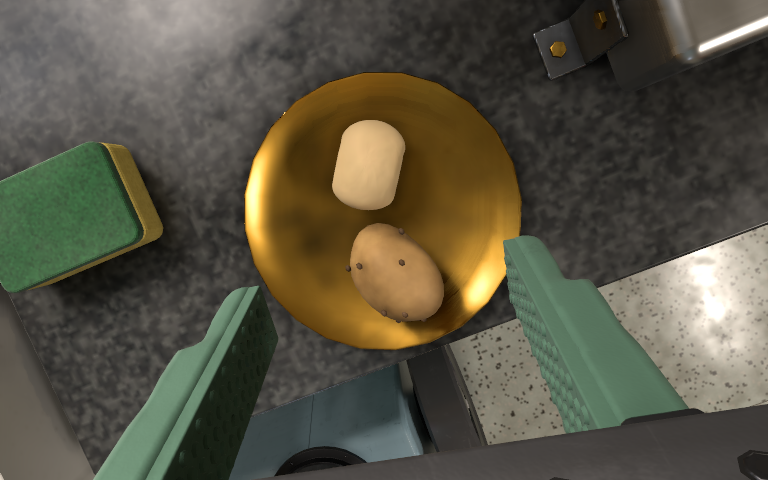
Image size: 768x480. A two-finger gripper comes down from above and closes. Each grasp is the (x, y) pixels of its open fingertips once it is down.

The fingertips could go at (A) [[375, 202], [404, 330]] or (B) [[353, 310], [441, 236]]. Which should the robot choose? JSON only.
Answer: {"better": "B", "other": "blocked"}

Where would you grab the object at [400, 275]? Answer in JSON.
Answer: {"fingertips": [[354, 309], [434, 232]]}

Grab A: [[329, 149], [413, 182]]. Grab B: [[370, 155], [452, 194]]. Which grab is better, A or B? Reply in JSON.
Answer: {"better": "A", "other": "finger_hits_object"}

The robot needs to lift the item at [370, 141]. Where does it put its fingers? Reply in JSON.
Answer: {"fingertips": [[325, 155], [418, 177]]}

